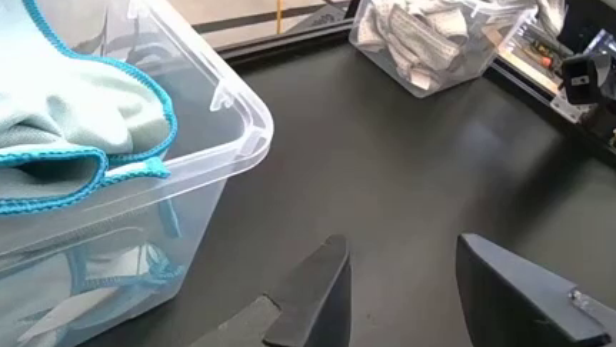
1. what is distance of the spot at pixel x=179, y=346 to the camera
around 0.290 meters
2. Tell me how far into the scene the spot at pixel x=495, y=32 sits, measured from the camera.
around 0.596 meters
3. From the camera's point of view, is the spot at pixel x=229, y=30 or the spot at pixel x=249, y=217 farther away?
the spot at pixel x=229, y=30
4. what's the gap in depth from the spot at pixel x=73, y=123 to the spot at pixel x=353, y=330
around 0.140 meters
5. i need the depth for the spot at pixel x=85, y=139
around 0.194 meters
